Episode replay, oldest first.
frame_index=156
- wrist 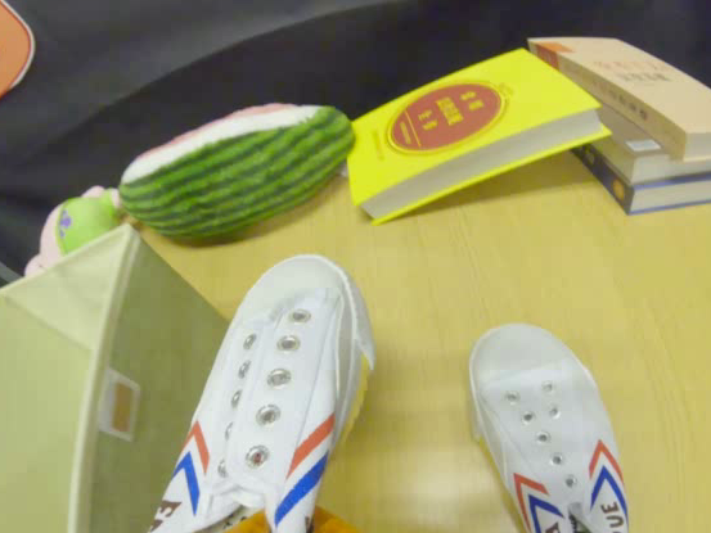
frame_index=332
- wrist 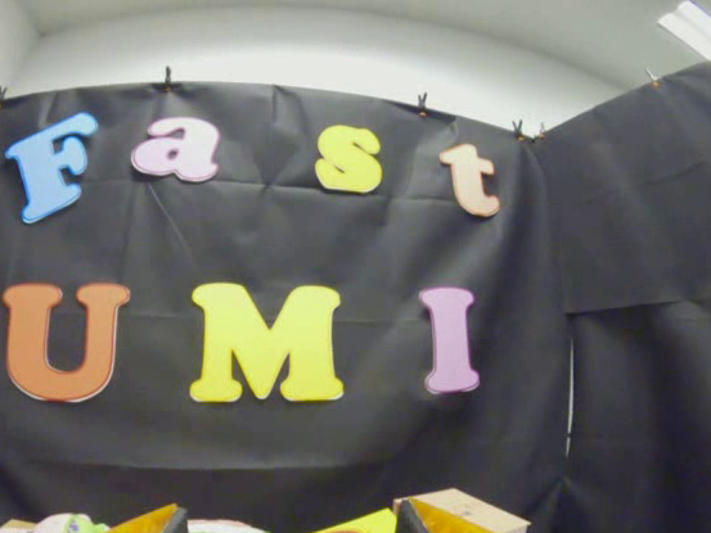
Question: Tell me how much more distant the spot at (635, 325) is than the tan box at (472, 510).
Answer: 23.5 cm

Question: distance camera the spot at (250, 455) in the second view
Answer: 81.2 cm

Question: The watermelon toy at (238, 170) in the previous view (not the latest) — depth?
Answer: 40.3 cm

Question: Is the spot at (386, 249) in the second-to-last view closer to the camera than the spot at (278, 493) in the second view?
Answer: Yes

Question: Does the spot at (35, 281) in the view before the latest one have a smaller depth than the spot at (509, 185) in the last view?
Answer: Yes

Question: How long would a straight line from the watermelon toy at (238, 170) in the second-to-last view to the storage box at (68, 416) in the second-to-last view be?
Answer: 33.5 cm

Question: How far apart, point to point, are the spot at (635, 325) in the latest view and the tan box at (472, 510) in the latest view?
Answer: 70.9 cm

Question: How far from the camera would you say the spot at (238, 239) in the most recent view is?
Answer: 97.0 cm

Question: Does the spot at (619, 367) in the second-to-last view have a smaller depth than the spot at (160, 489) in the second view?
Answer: Yes

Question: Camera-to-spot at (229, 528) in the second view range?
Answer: 55.8 cm

